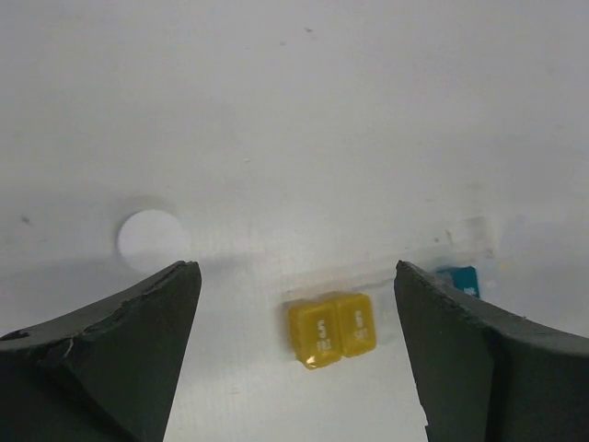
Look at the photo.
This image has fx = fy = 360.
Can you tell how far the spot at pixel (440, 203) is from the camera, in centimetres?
around 32.9 centimetres
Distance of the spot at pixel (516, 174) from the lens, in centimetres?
around 37.9 centimetres
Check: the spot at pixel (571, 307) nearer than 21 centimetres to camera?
no
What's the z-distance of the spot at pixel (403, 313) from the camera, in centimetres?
around 13.4 centimetres
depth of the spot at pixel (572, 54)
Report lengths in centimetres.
around 44.3 centimetres
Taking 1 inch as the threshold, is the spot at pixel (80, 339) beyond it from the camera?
yes
